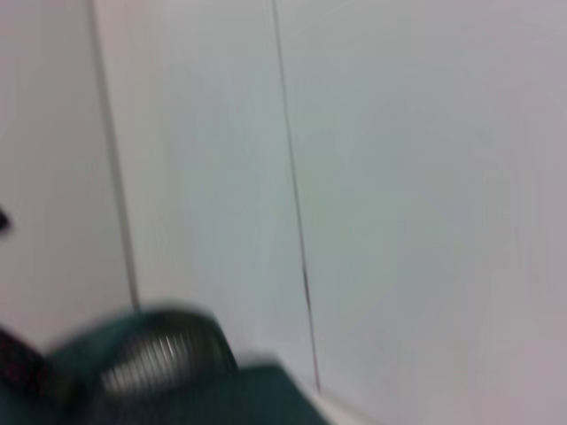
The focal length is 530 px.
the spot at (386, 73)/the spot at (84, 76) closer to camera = the spot at (386, 73)
